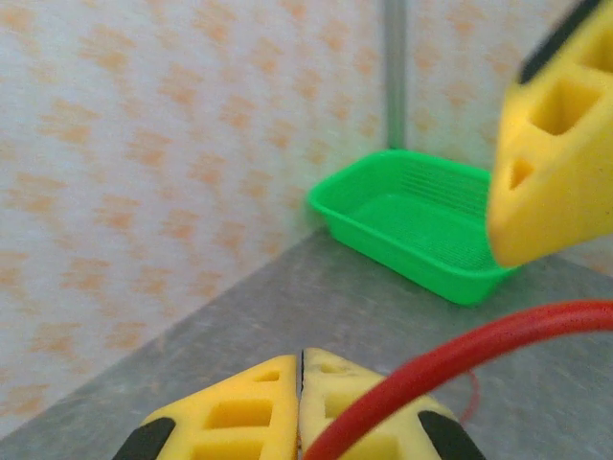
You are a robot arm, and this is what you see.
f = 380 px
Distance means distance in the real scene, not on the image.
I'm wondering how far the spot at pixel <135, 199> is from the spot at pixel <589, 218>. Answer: Approx. 523 mm
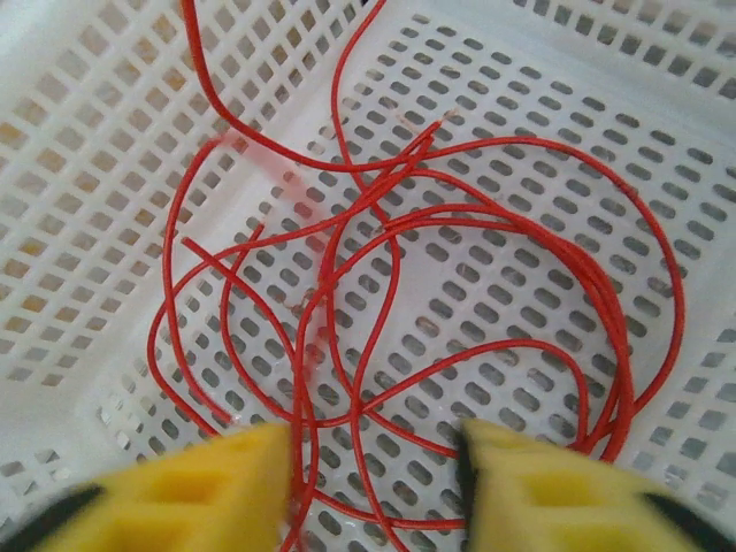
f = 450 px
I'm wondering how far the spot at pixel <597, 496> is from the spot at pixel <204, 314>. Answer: Approx. 182 mm
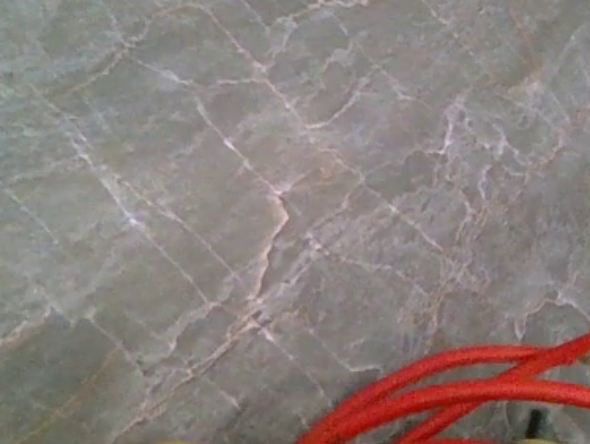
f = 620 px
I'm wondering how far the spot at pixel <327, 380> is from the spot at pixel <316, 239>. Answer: Approx. 25 mm
